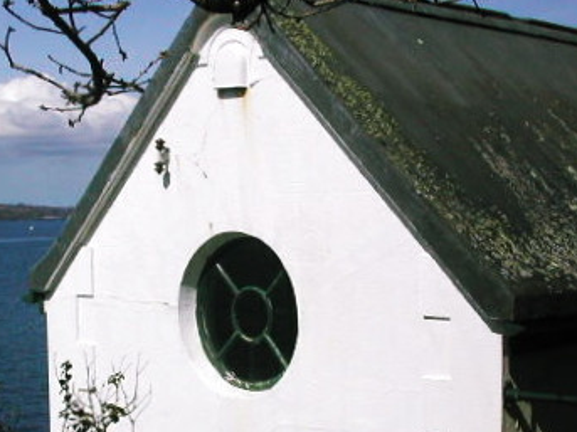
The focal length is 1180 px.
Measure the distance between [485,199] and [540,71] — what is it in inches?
155

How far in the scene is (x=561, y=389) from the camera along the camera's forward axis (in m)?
9.35

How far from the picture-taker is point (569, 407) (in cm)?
948

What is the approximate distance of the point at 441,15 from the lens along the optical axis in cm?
1275

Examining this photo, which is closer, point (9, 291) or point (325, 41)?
point (325, 41)

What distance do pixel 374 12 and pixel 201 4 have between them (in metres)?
6.47

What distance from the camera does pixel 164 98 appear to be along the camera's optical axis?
424 inches

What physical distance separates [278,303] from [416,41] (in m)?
3.22

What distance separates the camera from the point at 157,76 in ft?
34.9

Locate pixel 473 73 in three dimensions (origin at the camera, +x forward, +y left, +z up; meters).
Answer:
(11.87, -1.81, 1.40)

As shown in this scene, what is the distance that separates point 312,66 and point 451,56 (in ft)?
8.89

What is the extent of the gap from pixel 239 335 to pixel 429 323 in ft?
6.90

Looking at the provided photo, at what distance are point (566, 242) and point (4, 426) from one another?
16.6 ft

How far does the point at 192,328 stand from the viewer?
10.8 meters

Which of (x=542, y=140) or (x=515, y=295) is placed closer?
(x=515, y=295)

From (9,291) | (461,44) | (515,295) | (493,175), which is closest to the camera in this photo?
(515,295)

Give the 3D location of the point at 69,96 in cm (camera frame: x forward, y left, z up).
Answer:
(813, 151, 83)

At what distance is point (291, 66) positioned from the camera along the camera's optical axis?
980cm

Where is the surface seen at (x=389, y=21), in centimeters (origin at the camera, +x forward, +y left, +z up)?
(1183, -99, 192)

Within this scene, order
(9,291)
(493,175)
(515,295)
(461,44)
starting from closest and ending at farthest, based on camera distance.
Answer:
(515,295), (493,175), (461,44), (9,291)

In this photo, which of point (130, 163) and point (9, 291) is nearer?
point (130, 163)

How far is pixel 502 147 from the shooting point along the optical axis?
1071 cm

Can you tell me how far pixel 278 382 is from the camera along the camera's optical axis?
10030 mm
